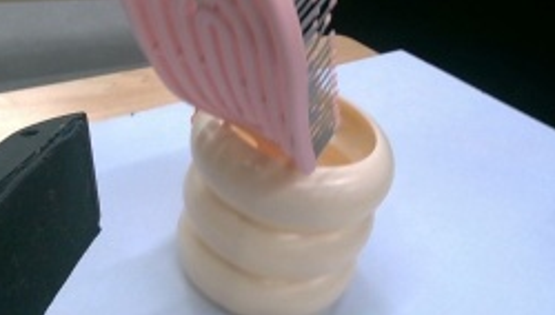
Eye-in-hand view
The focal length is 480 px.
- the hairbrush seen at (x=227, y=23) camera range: 6.0 in
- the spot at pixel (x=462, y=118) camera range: 20.0 in
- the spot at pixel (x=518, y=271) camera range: 13.1 in
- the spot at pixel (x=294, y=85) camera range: 6.1 in
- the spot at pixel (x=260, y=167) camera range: 8.2 in
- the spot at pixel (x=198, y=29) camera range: 6.3 in
